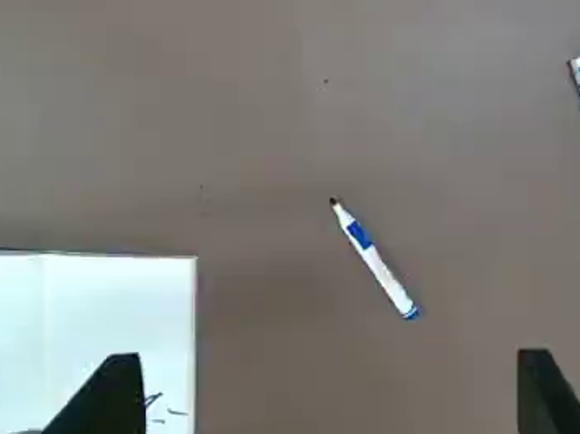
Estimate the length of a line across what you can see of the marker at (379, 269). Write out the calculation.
Real span ≈ 13.6 cm
Edges: (332, 199), (413, 318)
Span in the image = √((413 − 332)² + (318 − 199)²) = 144 px
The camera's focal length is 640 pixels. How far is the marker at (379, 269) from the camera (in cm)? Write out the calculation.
Distance from the camera = focal length × real span ÷ span in the image = 640 × 13.6 ÷ 144 = 60.4 cm
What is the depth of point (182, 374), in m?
0.603
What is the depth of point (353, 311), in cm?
60.9
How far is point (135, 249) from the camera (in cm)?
60.8
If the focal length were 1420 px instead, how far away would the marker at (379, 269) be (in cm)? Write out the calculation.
Distance from the camera = focal length × real span ÷ span in the image = 1420 × 13.6 ÷ 144 = 134.1 cm
